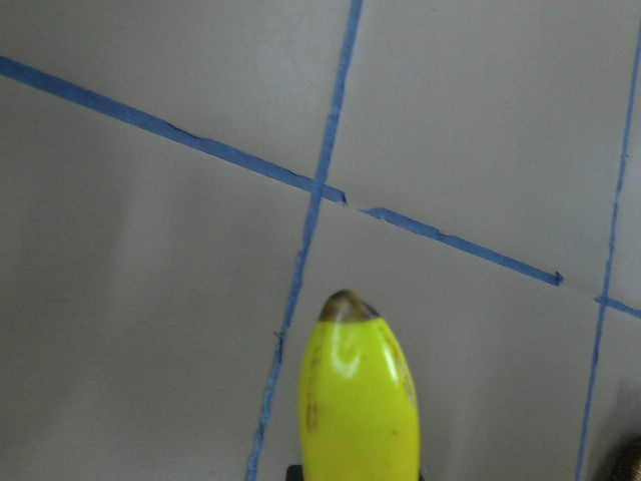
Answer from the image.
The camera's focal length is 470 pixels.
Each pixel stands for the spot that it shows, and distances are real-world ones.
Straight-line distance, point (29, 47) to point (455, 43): 31.7 cm.
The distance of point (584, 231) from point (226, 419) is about 39.1 cm.
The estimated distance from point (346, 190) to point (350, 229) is 3.0 cm.
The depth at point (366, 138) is 35.9 cm.
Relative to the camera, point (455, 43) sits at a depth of 39.8 cm.
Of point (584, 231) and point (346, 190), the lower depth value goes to point (346, 190).
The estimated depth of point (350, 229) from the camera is 35.3 cm.
